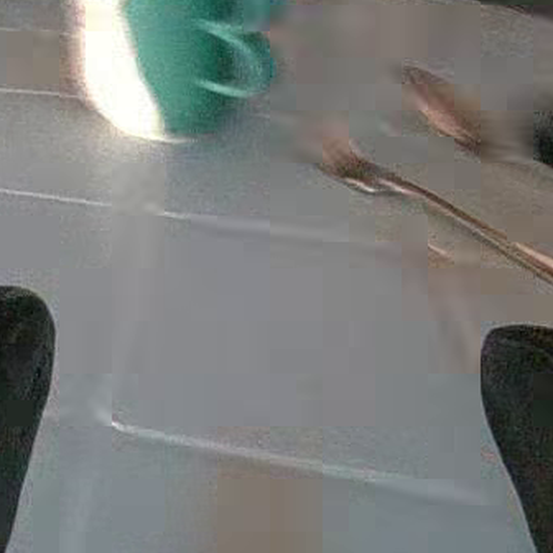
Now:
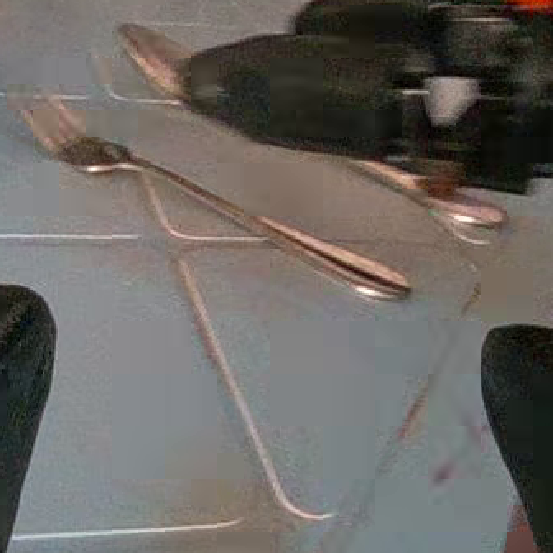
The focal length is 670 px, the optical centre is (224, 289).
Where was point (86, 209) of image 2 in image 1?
[356, 219]
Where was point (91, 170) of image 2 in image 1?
[364, 188]
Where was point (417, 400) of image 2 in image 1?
out of view
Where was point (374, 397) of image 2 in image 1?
out of view
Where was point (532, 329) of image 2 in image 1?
on the gripper
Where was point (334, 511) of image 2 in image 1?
out of view
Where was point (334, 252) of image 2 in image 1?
out of view
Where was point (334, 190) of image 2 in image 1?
out of view
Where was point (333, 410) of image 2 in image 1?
out of view
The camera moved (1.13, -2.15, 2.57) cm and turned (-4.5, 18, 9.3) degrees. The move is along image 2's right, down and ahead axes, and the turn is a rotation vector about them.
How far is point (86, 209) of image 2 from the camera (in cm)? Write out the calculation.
Same point in image 1: (356, 219)
Lens distortion: small
Corrected for the turn = (356, 219) rotated by (4.5, -18, -9.3) degrees = (127, 163)
Disparity in y = 163 - 209 = -46 px
Pixels from centre = 163 - 289 = -126 px
Depth = (focal length · move down - pixels from centre · move ahead) / disparity = (670 · (-2.15) - (-126) · 2.57) / (-46) = (-1440.5 - (-323.82)) / (-46) = -1116.68 / (-46) = 24.3 cm
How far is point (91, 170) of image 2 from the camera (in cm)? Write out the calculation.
Same point in image 1: (364, 188)
Lens distortion: small
Corrected for the turn = (364, 188) rotated by (4.5, -18, -9.3) degrees = (130, 130)
Disparity in y = 130 - 170 = -40 px
Pixels from centre = 130 - 289 = -159 px
Depth = (focal length · move down - pixels from centre · move ahead) / disparity = (670 · (-2.15) - (-159) · 2.57) / (-40) = (-1440.5 - (-408.63)) / (-40) = -1031.87 / (-40) = 25.8 cm
